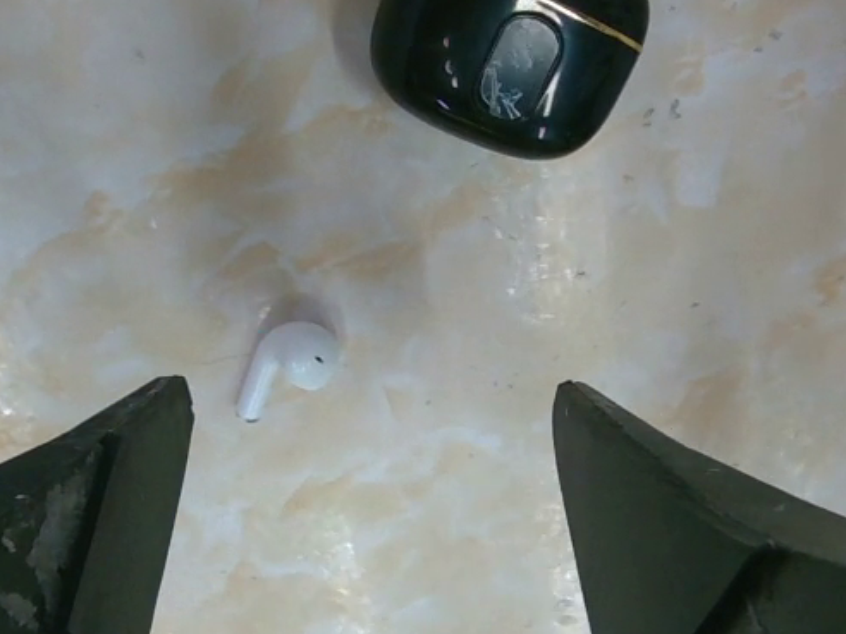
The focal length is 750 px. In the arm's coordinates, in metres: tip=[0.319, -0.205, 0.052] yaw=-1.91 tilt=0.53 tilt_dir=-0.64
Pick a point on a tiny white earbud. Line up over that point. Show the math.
Tiny white earbud: at (296, 349)
Going straight down, the gripper lands at: (339, 330)
Offset right in the image ≈ -0.010 m
Offset up in the image ≈ -0.004 m
Image right, in the arm's axes = (cos(yaw), sin(yaw)) = (cos(-1.91), sin(-1.91)) = (-0.333, -0.943)
Image up, in the arm's axes = (-sin(yaw), cos(yaw)) = (0.943, -0.333)
Move = offset right × image right + offset up × image up = -0.010 × (-0.333, -0.943) + (-0.004) × (0.943, -0.333) = (0.000, 0.011) m
New position = tip + move = (0.319, -0.205) + (0.000, 0.011) = (0.319, -0.194) m
Distance to move = √(0.000² + 0.011²) = 0.011 m
Lined up before the move (within 0.02 m)? 0.011 < 0.02, so yes
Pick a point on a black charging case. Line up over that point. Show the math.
Black charging case: at (513, 4)
Going straight down, the gripper lands at: (339, 330)
Offset right in the image ≈ 0.030 m
Offset up in the image ≈ 0.075 m
Image right, in the arm's axes = (cos(yaw), sin(yaw)) = (cos(-1.91), sin(-1.91)) = (-0.333, -0.943)
Image up, in the arm's axes = (-sin(yaw), cos(yaw)) = (0.943, -0.333)
Move = offset right × image right + offset up × image up = 0.030 × (-0.333, -0.943) + 0.075 × (0.943, -0.333) = (0.061, -0.053) m
New position = tip + move = (0.319, -0.205) + (0.061, -0.053) = (0.380, -0.258) m
Distance to move = √(0.061² + (-0.053)²) = 0.081 m
Lined up before the move (within 0.02 m)? 0.081 ≥ 0.02, so no
